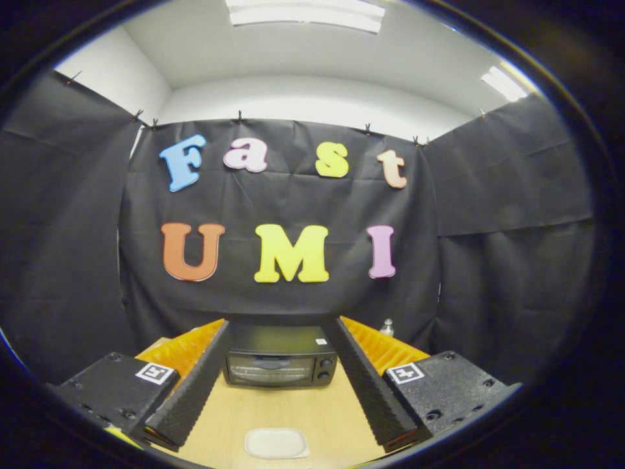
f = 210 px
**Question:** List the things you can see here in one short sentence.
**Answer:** There are two gripper fingers, a black toaster oven, a pale dish, a wooden table, colorful letters, black curtains and ceiling lights.

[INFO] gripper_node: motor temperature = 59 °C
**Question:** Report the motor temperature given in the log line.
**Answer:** The motor temperature is 59 °C.

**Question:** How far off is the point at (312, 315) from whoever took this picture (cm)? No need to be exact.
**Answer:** about 93 centimeters

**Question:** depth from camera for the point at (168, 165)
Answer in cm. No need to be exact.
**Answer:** about 94 centimeters

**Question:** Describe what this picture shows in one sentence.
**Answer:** A fisheye view from a gripper shows a black toaster oven and a pale dish on a light wooden table, with colorful letters spelling "Fast UMI" on black cloth behind it.

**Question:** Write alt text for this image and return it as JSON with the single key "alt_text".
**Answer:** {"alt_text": "Fisheye view between two gripper fingers of a black toaster oven on a wooden table, with colorful Fast UMI letters on a black curtain."}

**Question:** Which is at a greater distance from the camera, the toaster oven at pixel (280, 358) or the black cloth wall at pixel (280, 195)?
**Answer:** the black cloth wall

